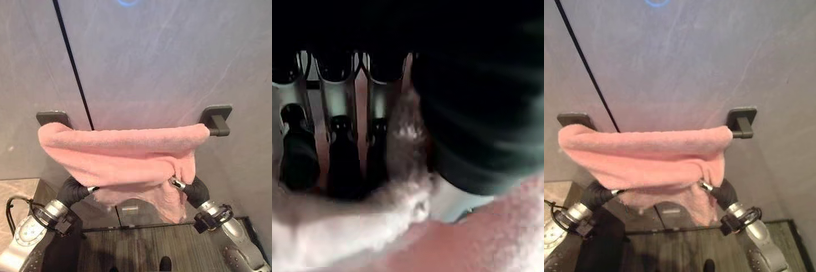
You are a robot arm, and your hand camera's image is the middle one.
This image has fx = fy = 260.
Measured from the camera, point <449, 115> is ninety-six millimetres away.
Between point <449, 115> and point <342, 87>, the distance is sixty-six millimetres.
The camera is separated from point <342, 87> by one hundred thirty-seven millimetres.
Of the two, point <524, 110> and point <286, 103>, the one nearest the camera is point <524, 110>.
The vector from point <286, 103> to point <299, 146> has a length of twenty-five millimetres.
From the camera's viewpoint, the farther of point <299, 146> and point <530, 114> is point <299, 146>.
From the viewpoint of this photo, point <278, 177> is one hundred fifty-two millimetres away.
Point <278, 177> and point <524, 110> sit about one hundred thirty-seven millimetres from each other.
